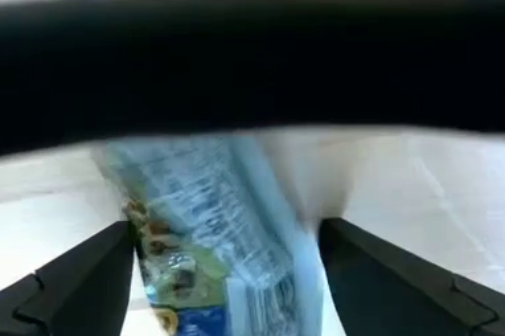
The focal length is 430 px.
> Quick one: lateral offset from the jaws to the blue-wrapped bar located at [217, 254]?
left 0.004m
